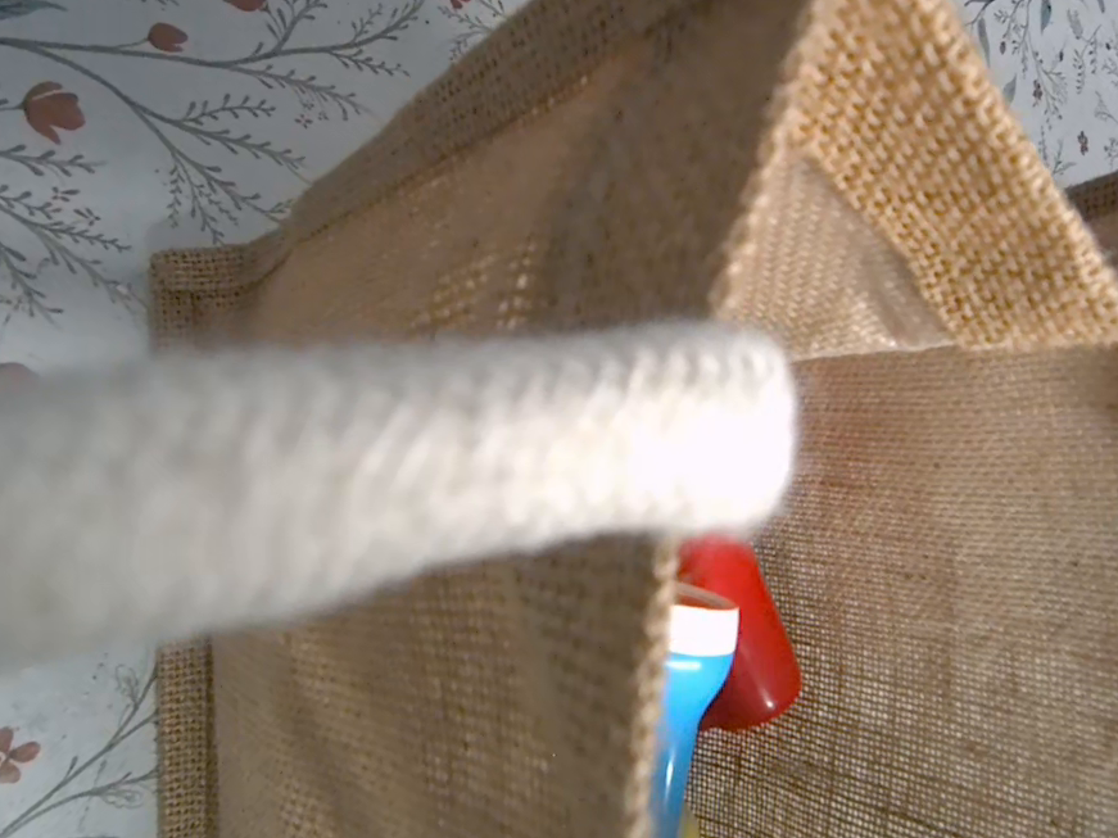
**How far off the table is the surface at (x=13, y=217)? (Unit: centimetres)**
0.0 centimetres

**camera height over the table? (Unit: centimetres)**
29.6 centimetres

